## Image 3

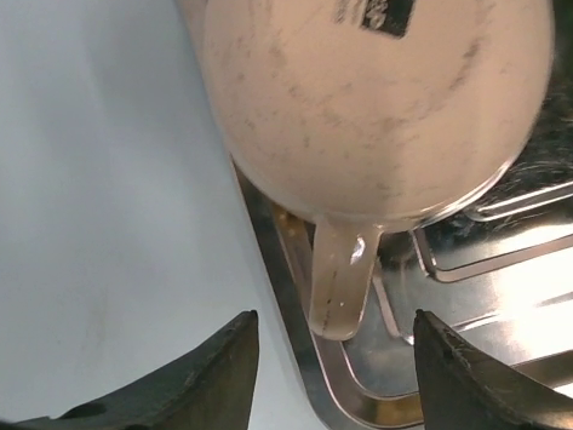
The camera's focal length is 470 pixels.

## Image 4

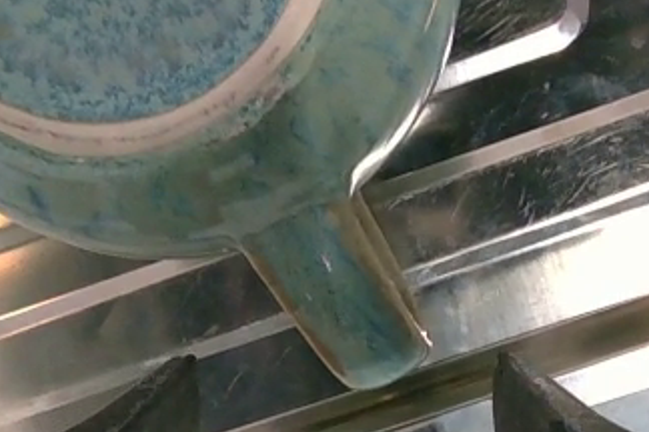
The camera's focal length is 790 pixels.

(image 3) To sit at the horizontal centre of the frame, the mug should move left.
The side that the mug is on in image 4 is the left.
